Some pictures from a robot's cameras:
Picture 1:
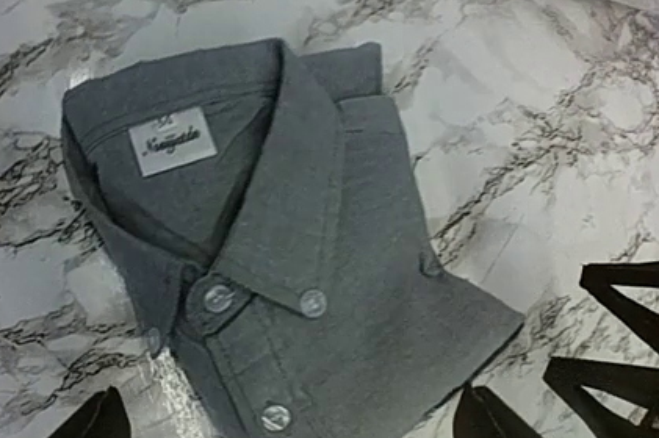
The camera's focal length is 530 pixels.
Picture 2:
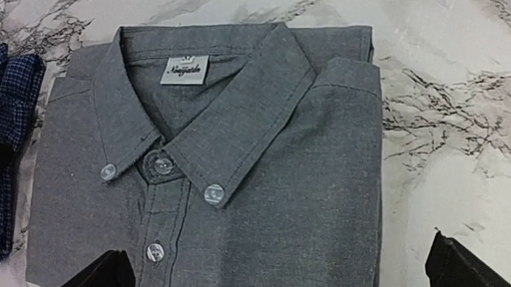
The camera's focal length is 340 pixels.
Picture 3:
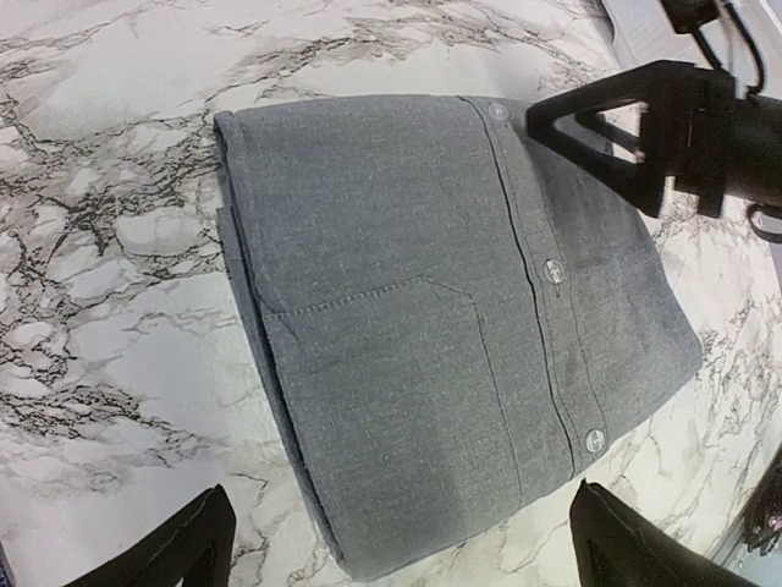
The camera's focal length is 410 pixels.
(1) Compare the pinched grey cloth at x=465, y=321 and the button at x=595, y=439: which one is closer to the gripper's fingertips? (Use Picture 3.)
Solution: The pinched grey cloth.
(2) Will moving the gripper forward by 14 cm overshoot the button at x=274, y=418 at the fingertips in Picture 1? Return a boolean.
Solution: True
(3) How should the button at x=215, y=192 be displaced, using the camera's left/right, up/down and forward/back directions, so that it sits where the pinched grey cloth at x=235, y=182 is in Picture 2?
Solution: 1.1 cm to the right / 0.5 cm up / 0.2 cm forward.
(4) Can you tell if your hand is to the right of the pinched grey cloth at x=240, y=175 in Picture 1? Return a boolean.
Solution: True
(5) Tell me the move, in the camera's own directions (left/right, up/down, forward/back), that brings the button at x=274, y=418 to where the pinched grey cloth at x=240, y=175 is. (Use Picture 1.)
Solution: 1.4 cm to the left / 10.4 cm up / 1.3 cm forward.
